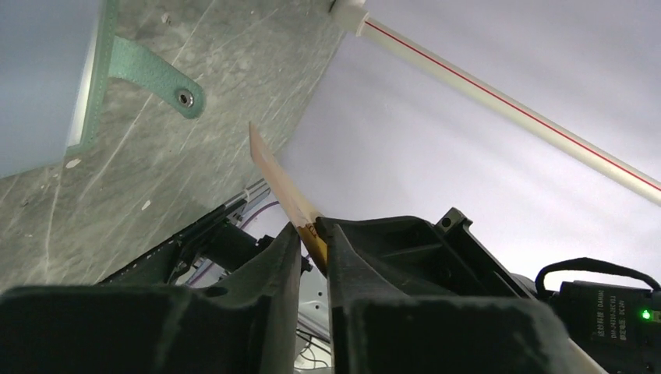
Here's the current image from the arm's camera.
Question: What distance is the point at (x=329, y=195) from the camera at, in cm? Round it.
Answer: 76 centimetres.

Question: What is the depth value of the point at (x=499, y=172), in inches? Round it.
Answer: 27 inches.

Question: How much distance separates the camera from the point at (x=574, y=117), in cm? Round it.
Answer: 63 centimetres.

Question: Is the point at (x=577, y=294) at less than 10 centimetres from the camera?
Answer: No.

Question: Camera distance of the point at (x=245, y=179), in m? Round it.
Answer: 0.54 metres.

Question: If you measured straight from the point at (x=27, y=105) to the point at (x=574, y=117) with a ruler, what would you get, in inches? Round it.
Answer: 30 inches.

